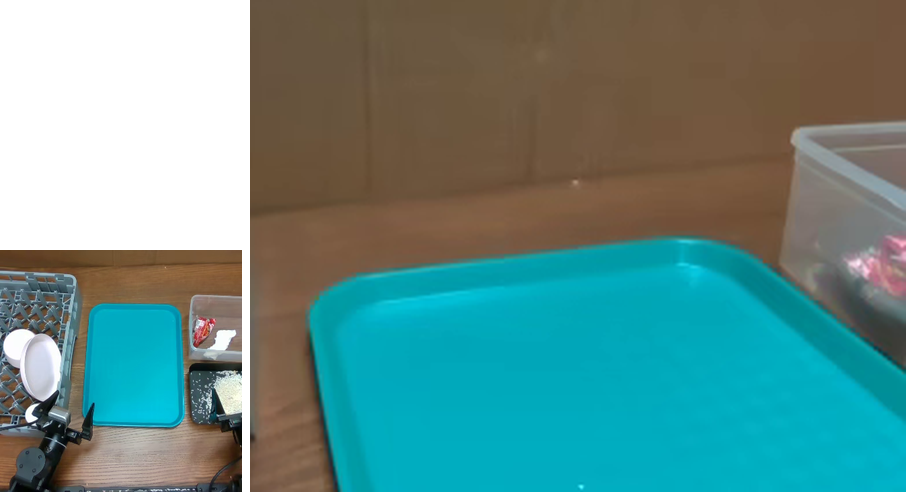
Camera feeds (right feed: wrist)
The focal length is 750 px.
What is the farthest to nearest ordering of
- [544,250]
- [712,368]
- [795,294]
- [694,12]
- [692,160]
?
[692,160] > [694,12] > [544,250] > [795,294] > [712,368]

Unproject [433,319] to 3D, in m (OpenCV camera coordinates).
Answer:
(-0.088, 0.045, 0.449)

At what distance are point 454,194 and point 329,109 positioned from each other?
0.13 m

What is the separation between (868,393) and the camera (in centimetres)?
42.1

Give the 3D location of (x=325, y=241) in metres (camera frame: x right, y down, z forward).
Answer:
(-0.188, -0.003, 0.545)

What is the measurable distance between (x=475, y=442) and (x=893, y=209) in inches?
10.22

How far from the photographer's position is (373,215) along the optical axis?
591 mm

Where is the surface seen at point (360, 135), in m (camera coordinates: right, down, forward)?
(-0.173, -0.087, 0.589)

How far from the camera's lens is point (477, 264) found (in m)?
0.49

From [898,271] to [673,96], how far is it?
0.32m

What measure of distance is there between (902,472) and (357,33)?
0.46 m

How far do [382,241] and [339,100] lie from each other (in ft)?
0.38

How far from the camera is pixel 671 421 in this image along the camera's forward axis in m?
0.38

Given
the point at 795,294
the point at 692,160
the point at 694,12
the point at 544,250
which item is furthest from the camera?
the point at 692,160

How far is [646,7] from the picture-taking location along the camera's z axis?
65.4 cm

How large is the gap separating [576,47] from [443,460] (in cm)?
40.5

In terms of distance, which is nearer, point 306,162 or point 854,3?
point 306,162

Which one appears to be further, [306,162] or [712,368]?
[306,162]

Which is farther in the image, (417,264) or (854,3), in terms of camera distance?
(854,3)

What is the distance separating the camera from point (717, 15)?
0.69 metres

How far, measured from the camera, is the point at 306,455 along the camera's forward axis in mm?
336

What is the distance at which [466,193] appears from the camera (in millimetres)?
651

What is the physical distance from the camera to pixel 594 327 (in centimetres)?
46.0
